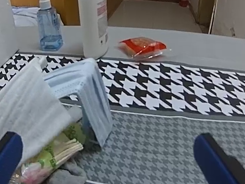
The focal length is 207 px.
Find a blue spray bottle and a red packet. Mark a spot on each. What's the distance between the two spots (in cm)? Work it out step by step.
Blue spray bottle: at (49, 27), depth ≈ 39.5 cm
Red packet: at (142, 46), depth ≈ 36.2 cm
Offset in the image plane ≈ 18.4 cm
Depth offset = 39.5 - 36.2 = 3.3 cm
Distance = sqrt(offset in the image plane^2 + depth offset^2) = sqrt(18.4^2 + 3.3^2) = 18.7 cm
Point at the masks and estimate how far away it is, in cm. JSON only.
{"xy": [87, 94], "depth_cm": 17.4}
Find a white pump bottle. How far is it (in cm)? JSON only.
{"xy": [93, 14], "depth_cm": 32.8}
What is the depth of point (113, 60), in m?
0.371
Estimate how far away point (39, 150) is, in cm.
15.9
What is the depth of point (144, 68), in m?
0.345
